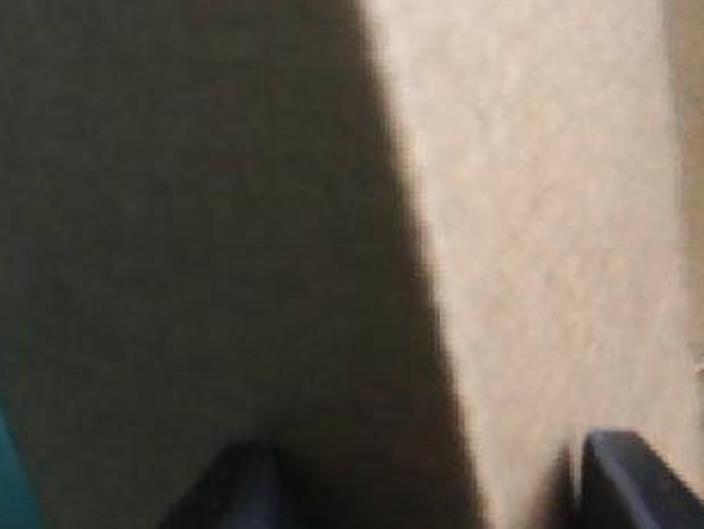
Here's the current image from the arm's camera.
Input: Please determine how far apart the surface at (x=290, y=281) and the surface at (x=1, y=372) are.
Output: approx. 2.4 inches
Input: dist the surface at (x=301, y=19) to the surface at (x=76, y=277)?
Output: approx. 2.0 inches
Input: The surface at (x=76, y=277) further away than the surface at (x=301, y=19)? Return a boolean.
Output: true
